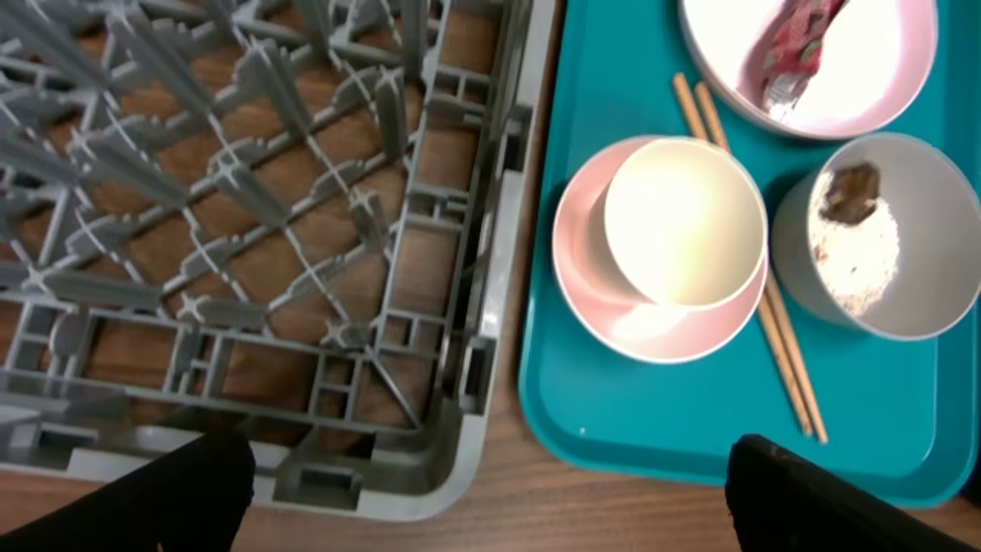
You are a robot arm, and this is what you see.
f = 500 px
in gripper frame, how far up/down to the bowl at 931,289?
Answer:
down by 6.9 cm
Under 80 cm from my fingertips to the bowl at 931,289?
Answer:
yes
